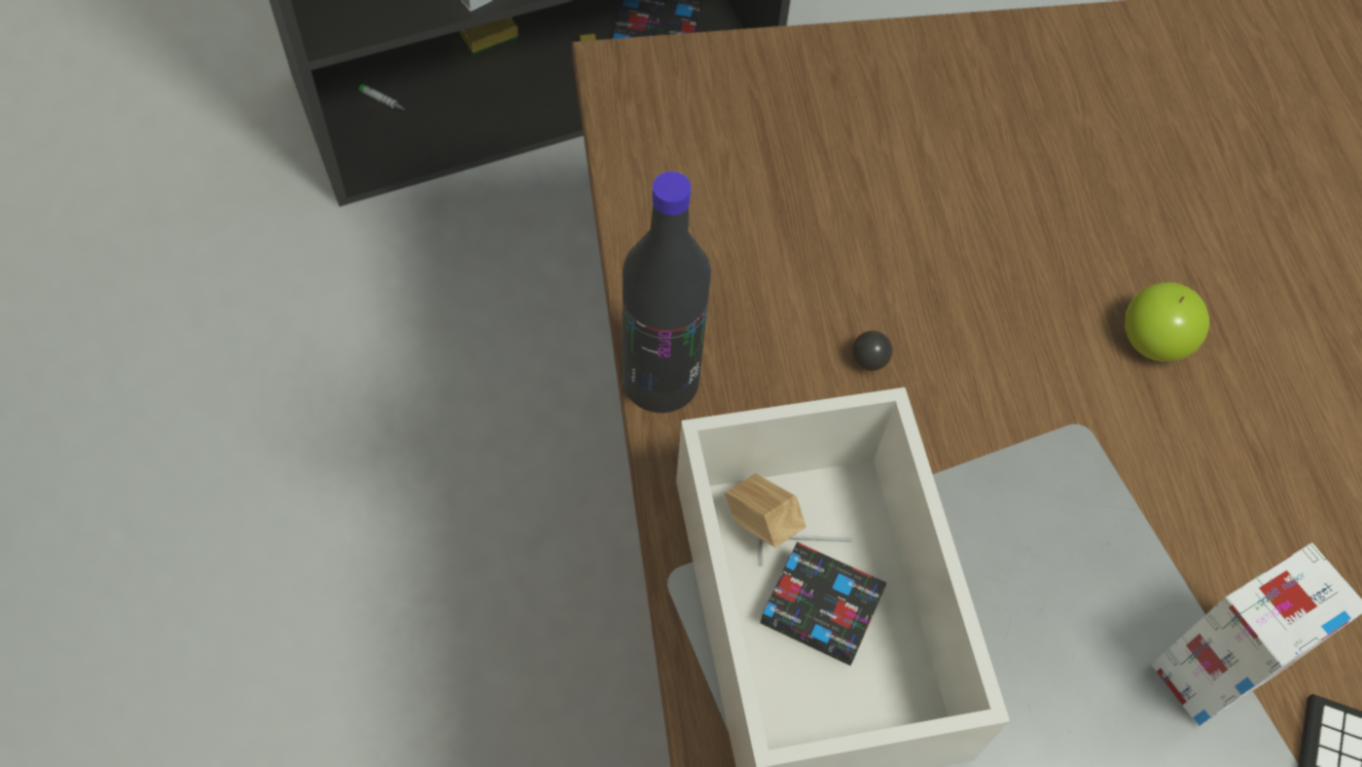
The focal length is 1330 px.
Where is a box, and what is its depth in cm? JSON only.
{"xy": [823, 603], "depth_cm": 116.3}
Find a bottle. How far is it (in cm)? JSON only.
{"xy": [664, 304], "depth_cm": 112.4}
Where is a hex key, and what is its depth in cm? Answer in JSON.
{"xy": [800, 538], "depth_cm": 121.9}
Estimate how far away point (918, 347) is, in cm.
133.6
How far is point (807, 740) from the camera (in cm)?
113.1
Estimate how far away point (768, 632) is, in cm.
117.7
